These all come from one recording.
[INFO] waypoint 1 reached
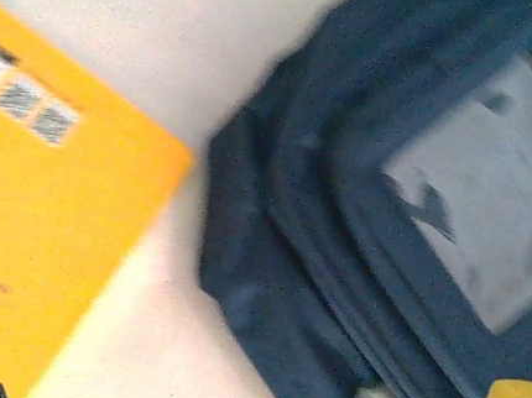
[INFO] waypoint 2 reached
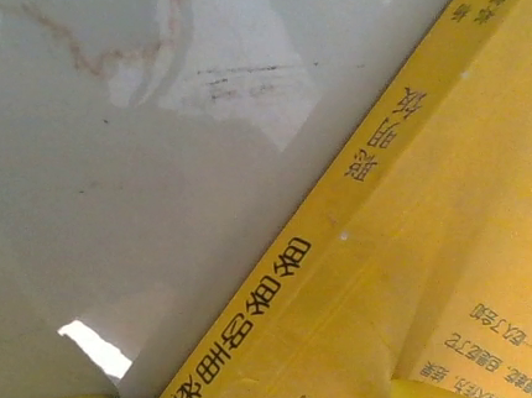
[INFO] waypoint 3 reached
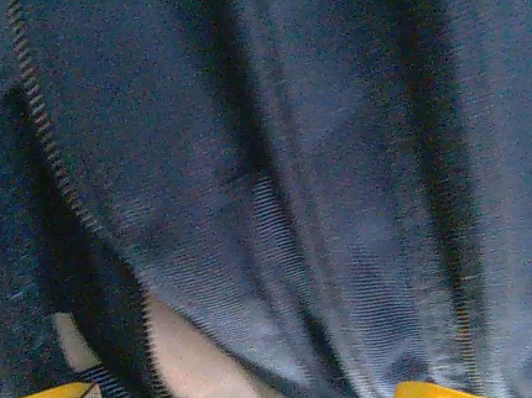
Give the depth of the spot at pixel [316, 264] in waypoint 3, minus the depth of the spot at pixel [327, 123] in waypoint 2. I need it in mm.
34
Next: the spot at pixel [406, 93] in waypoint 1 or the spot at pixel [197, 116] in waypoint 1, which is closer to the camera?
spot at pixel [406, 93] in waypoint 1
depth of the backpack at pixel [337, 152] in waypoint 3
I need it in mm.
103
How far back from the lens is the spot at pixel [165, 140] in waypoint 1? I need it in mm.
235
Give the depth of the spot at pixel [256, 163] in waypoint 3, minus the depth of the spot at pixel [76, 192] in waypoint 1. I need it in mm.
-111
